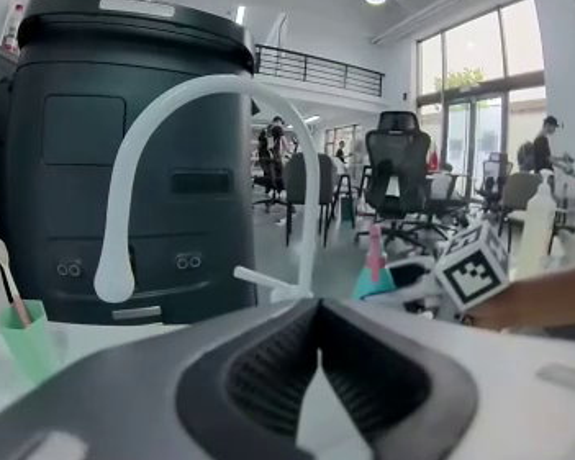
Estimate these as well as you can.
I want to know how far pixel (495, 126) is from the camera. Report lengths in inches.

147.9 in

I'm trying to tell which is farther from the camera, pixel (307, 18) or pixel (92, 216).

pixel (307, 18)

Which is nearer in depth, the black bin near (104, 162) or pixel (400, 254)?

the black bin near (104, 162)

What is the distance between the camera and pixel (128, 190) (inches)?

6.0 in

What is the depth value of pixel (474, 256) (inches)?

9.3 in

I need to know if pixel (333, 272) is closer than 100 in to the camera.

yes

Tell me how far it is between pixel (92, 216) and the black bin near (104, 162). Report lengths in inches.

3.9 in

